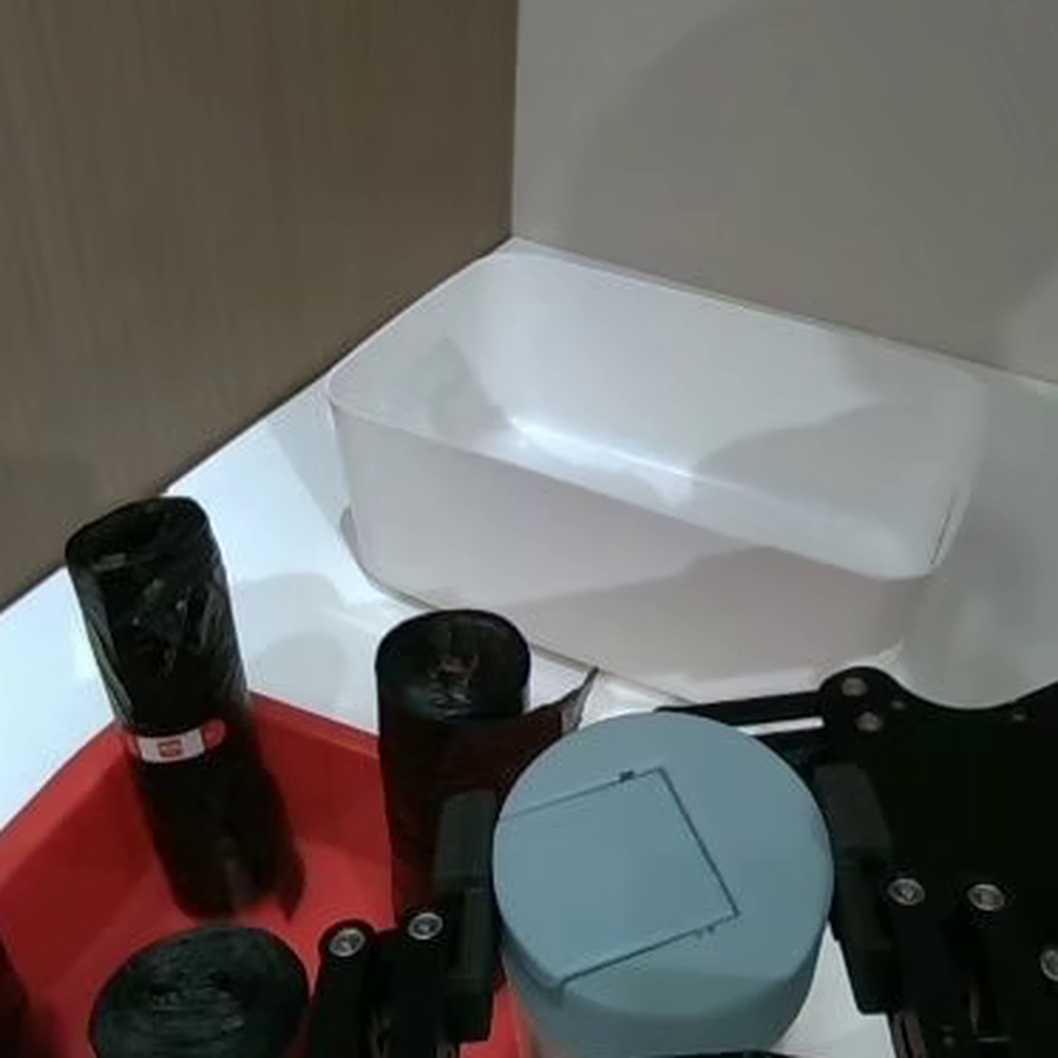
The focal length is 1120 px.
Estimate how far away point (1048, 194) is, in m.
0.753
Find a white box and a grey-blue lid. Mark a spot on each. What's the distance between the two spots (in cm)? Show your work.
White box: at (699, 489), depth ≈ 67.4 cm
Grey-blue lid: at (659, 843), depth ≈ 16.6 cm
Difference across the image ≈ 5.9 cm
Depth difference = 67.4 - 16.6 = 50.8 cm
Straight-line distance = sqrt(difference across the image^2 + depth difference^2) = sqrt(5.9^2 + 50.8^2) = 51.1 cm
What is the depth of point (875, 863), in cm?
16.5
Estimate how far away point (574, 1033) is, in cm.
15.9
